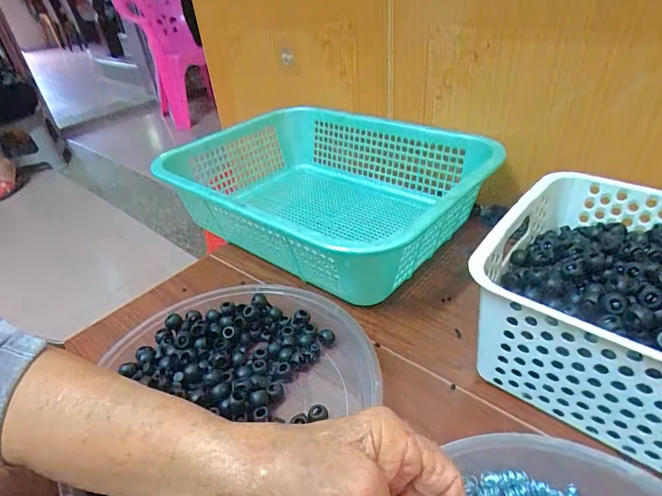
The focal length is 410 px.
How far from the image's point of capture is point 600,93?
0.475m

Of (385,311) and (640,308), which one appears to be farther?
(385,311)

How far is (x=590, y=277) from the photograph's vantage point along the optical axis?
31.3cm

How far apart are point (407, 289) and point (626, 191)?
0.228 metres

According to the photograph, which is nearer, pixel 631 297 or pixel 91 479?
pixel 91 479

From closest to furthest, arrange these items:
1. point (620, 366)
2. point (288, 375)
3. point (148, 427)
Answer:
point (148, 427) → point (620, 366) → point (288, 375)

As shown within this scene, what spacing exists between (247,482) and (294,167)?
628 millimetres

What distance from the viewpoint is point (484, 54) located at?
1.772 feet

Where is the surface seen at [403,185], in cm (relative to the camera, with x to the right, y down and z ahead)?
(11.3, -9.7, 63.9)

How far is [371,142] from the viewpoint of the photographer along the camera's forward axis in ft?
2.223

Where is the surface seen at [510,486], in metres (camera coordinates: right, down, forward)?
(0.115, 0.153, 0.264)

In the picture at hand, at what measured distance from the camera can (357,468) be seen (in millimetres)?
177

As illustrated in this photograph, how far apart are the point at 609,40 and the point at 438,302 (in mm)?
332

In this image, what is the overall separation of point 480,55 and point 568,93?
0.119 meters

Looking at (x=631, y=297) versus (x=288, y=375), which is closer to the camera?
(x=631, y=297)

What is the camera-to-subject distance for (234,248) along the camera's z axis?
54.8 cm

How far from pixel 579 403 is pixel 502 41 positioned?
427mm

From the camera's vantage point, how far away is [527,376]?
1.008ft

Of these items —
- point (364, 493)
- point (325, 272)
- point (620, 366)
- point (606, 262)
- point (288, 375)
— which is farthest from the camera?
point (325, 272)

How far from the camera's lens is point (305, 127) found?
0.748 m

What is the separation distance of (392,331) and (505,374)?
11.2 cm

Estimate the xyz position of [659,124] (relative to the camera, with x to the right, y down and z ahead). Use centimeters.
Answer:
(35.4, -13.3, 44.3)

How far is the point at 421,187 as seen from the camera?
0.624 metres
